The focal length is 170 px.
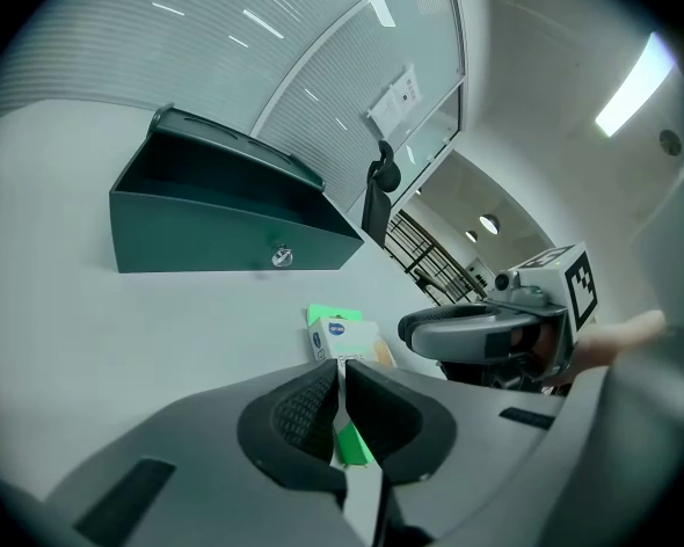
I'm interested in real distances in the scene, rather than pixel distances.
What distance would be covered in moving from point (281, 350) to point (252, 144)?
0.306 m

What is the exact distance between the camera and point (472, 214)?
11.043ft

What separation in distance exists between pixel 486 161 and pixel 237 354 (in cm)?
319.2

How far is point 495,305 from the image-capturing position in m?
0.142

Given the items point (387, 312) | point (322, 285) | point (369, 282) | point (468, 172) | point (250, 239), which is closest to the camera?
point (250, 239)

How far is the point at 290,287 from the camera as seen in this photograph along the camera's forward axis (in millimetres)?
172

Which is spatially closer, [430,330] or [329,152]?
[430,330]

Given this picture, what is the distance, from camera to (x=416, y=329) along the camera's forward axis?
0.116 meters

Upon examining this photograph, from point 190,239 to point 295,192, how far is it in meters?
0.195

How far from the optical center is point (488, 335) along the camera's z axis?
91mm

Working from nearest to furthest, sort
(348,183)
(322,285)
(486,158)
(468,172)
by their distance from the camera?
(322,285) < (348,183) < (486,158) < (468,172)

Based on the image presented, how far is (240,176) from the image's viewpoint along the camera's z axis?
185 millimetres

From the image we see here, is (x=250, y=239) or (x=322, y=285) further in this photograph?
(x=322, y=285)

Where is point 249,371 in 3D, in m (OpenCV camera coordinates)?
(-0.058, 0.062, 0.094)

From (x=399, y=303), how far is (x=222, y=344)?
298mm

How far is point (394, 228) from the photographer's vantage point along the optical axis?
3101 mm

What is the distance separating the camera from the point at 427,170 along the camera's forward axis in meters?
2.104

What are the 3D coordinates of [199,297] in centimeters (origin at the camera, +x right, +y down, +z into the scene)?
(-10.2, 1.7, 10.4)

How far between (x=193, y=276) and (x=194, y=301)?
2.4 cm

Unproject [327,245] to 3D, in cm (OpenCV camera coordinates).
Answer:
(-1.6, -3.2, 19.2)

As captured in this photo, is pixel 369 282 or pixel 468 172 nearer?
pixel 369 282

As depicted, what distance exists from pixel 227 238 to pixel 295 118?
945 millimetres

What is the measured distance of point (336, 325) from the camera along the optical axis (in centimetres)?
13.5
